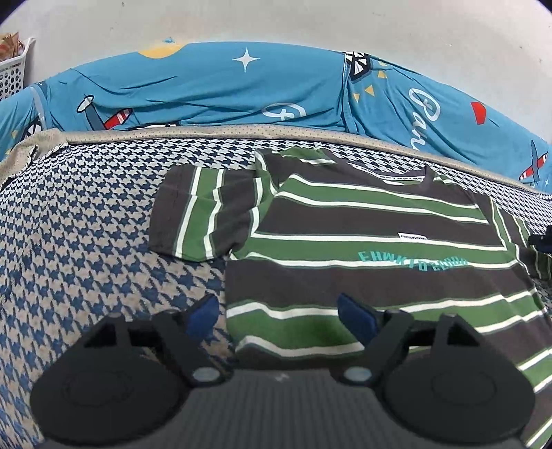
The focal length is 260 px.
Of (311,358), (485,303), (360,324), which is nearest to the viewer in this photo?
(360,324)

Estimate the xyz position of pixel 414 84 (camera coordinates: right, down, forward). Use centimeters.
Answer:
(26.5, -31.1, 40.1)

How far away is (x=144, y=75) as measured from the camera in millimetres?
369

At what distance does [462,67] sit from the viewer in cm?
41.2

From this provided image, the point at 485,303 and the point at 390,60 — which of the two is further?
the point at 390,60

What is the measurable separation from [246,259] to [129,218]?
0.475 feet

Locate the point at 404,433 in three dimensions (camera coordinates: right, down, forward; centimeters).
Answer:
(2.6, 4.1, 3.8)

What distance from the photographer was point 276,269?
0.20 m

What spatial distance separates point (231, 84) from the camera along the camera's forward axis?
0.39 m

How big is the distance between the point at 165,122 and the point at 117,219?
10.40 inches

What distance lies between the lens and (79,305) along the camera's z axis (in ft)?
0.53

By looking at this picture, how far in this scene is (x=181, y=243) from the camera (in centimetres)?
21.4

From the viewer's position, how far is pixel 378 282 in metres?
0.21

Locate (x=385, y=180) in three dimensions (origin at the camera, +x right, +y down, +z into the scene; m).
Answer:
(0.146, -0.083, 0.339)

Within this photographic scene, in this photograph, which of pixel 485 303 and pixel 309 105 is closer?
pixel 485 303

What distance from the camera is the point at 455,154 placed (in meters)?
0.46

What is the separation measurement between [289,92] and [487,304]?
435 millimetres

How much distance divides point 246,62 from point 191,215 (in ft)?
1.07

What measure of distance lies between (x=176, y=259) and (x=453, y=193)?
388 mm

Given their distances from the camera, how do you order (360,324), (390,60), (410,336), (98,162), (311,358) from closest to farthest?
(410,336), (360,324), (311,358), (98,162), (390,60)

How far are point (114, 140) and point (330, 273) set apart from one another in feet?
1.43

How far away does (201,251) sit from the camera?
0.21 metres

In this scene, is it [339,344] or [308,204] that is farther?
[308,204]
